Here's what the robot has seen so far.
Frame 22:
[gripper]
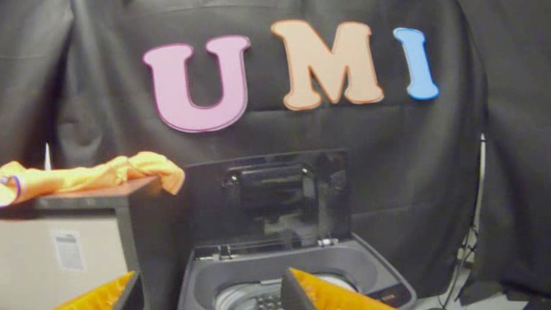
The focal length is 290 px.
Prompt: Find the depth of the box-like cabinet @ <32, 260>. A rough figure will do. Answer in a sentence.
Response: The camera depth at the box-like cabinet @ <32, 260> is 9 inches.

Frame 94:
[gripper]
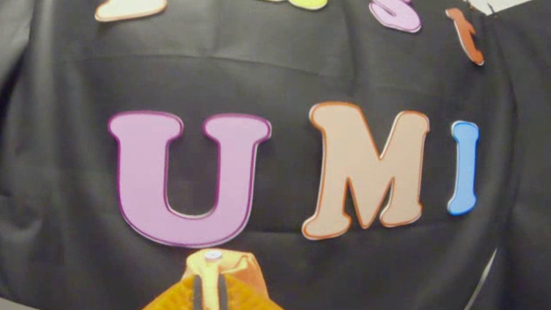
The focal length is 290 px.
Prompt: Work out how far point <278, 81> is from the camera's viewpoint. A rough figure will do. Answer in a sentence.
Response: Along the camera's viewing axis, point <278, 81> is 21 inches out.

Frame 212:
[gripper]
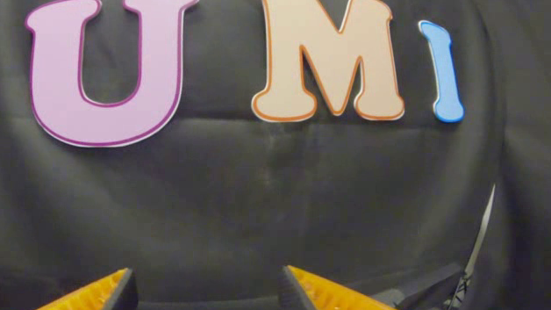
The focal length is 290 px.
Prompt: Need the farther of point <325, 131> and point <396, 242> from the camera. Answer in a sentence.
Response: Of the two, point <325, 131> and point <396, 242>, the farther is point <396, 242>.

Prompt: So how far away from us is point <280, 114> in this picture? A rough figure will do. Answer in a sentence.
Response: The depth of point <280, 114> is 17 inches.

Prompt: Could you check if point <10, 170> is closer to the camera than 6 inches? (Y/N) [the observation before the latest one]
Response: N

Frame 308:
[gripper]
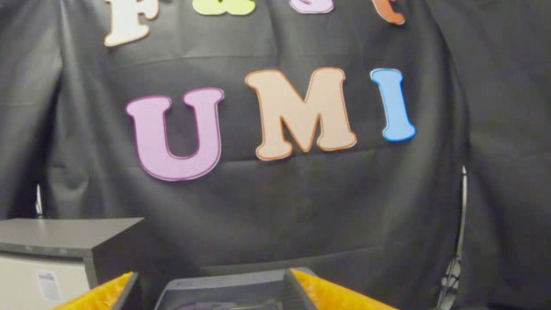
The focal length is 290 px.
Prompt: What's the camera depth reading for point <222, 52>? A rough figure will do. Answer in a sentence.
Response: Point <222, 52> has a depth from the camera of 33 inches.

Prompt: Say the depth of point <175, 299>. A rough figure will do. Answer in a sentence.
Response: The z-distance from the camera to point <175, 299> is 21 inches.

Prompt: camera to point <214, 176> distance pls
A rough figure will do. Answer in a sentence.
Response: Measured from the camera, point <214, 176> is 32 inches away.

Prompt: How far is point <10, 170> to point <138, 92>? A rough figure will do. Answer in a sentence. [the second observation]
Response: A string stretched from point <10, 170> to point <138, 92> would measure 13 inches.

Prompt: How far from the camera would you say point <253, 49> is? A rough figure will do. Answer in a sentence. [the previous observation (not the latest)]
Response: Point <253, 49> appears at a camera distance of 17 inches.

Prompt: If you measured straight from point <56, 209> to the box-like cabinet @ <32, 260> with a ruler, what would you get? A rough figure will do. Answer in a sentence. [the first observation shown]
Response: The straight-line distance between point <56, 209> and the box-like cabinet @ <32, 260> is 4 inches.

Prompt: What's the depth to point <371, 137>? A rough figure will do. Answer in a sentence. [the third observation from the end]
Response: The distance between the lens and point <371, 137> is 23 inches.

